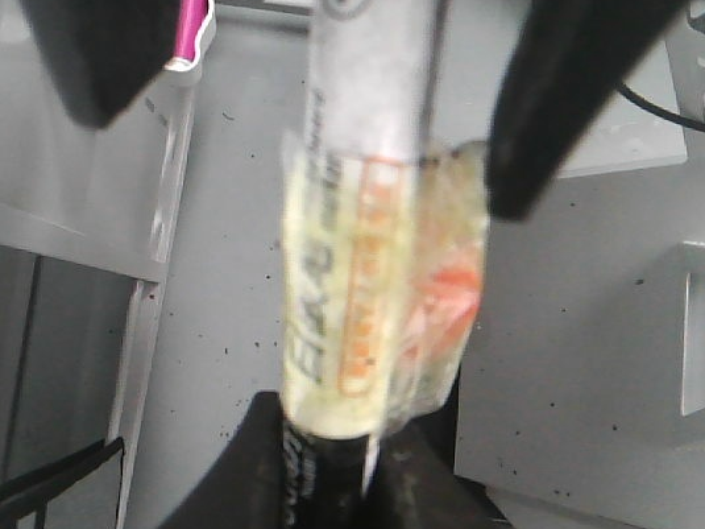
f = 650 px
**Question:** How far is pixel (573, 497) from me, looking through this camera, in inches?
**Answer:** Approximately 23.7 in.

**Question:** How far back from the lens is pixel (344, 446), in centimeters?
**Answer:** Approximately 8.4 cm.

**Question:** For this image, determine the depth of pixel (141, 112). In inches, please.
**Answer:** Approximately 20.8 in.

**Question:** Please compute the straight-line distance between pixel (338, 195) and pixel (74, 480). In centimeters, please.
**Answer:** Approximately 45.8 cm.

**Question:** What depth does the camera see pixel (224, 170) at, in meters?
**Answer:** Approximately 1.031 m.

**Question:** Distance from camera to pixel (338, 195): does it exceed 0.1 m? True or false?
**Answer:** False.

